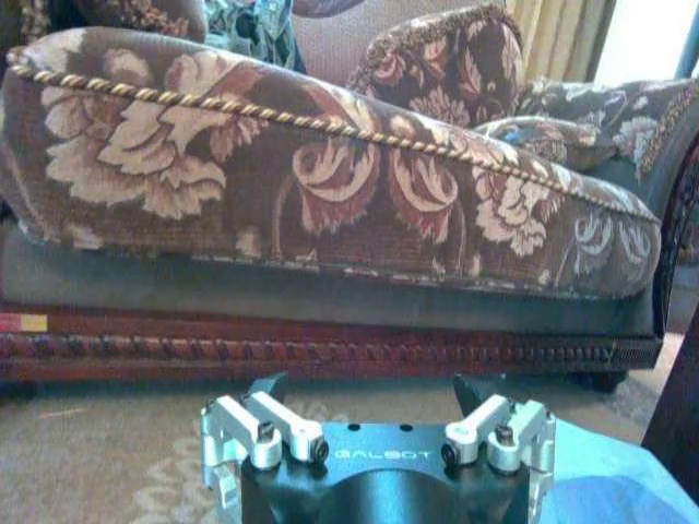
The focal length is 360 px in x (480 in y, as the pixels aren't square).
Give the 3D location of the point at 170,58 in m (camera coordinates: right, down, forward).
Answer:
(-0.237, -0.201, 0.454)

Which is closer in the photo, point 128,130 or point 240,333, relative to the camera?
point 128,130

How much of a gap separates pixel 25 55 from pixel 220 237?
25.3 centimetres

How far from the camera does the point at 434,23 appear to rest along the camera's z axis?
1.268 meters

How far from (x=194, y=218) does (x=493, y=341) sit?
26.11 inches

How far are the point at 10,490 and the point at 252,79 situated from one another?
517 millimetres

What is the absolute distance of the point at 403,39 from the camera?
47.63 inches

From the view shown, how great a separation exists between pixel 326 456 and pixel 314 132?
438mm

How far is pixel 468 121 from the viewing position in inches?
50.63

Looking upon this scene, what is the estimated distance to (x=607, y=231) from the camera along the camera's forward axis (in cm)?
79.1

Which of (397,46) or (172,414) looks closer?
(172,414)

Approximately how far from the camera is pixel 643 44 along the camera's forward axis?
198.5 centimetres

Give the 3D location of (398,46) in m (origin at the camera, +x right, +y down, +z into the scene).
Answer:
(0.146, -0.557, 1.195)

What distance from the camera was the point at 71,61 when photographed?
0.408m

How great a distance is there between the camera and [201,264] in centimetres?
54.7

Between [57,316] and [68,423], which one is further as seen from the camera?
[68,423]

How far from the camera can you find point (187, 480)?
20.54 inches

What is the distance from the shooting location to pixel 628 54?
6.786ft

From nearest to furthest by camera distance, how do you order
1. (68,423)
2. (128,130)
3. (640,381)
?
1. (128,130)
2. (68,423)
3. (640,381)

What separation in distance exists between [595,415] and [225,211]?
1020 millimetres

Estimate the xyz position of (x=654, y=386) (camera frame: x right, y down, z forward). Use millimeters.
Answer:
(976, 295, 1151)

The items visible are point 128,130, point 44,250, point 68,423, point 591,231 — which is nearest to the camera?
point 128,130

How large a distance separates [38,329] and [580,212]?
97.0 cm
